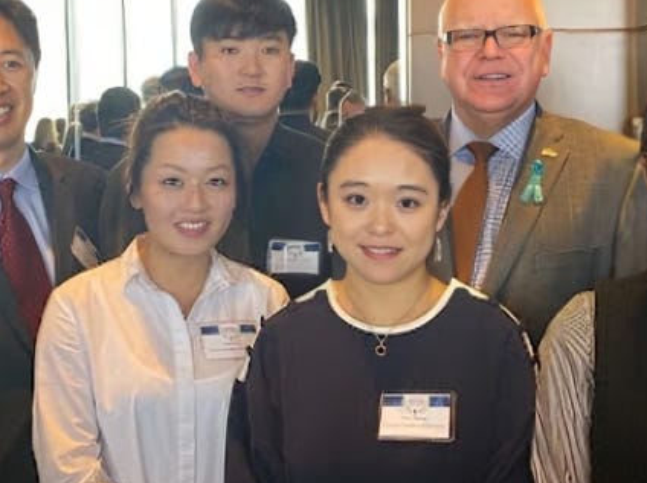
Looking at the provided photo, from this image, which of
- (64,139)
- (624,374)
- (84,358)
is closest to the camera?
(624,374)

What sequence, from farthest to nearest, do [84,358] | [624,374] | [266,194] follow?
1. [266,194]
2. [84,358]
3. [624,374]

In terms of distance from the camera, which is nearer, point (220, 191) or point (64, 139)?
point (220, 191)

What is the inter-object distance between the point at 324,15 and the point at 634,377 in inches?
92.5

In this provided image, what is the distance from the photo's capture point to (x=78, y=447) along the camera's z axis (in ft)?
6.07

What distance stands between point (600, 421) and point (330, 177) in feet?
2.06

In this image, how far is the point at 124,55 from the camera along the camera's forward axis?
3.77 meters

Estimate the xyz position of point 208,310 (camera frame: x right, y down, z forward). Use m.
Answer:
(-0.24, 0.14, 1.97)

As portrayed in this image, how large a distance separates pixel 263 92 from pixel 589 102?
4.51ft

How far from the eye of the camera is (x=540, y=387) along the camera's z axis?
1622mm

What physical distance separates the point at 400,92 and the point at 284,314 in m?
1.74

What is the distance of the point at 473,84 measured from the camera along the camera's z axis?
82.5 inches

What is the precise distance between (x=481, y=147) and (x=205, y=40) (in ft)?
2.60

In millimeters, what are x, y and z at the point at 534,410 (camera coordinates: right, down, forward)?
(358, 284, 1647)

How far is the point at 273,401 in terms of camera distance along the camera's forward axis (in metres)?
1.72

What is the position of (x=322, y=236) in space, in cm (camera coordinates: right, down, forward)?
(0, -1, 240)

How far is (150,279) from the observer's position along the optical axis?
196 centimetres

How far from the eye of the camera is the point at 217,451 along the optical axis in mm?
1915

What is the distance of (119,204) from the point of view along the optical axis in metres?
2.31

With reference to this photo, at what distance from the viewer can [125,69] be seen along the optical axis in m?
3.82

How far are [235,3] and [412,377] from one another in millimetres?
1217

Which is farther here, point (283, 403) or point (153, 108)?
point (153, 108)

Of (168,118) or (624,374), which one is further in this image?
(168,118)
